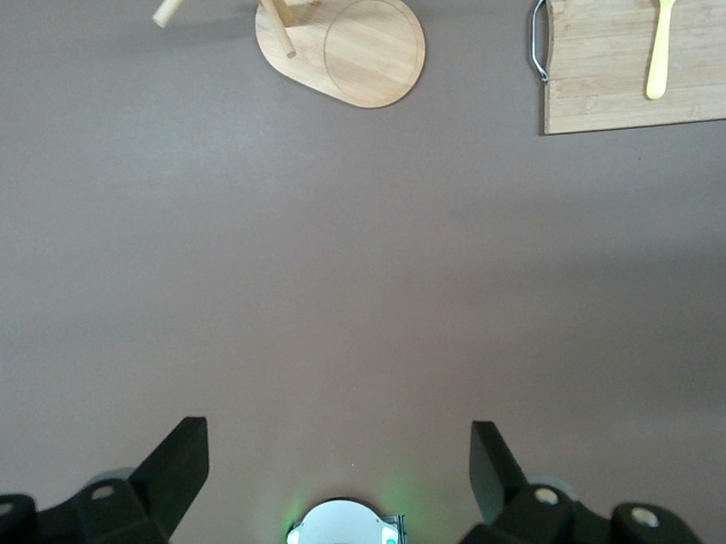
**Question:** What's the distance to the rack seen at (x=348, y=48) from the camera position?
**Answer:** 56.6 centimeters.

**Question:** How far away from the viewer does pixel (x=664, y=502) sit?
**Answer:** 71.2 centimeters.

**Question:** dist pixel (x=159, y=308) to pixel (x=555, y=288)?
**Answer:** 58.3 centimeters.

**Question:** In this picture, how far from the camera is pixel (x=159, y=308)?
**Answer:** 66.7 centimeters.

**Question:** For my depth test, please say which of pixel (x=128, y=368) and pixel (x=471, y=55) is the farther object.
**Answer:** Pixel (x=128, y=368).

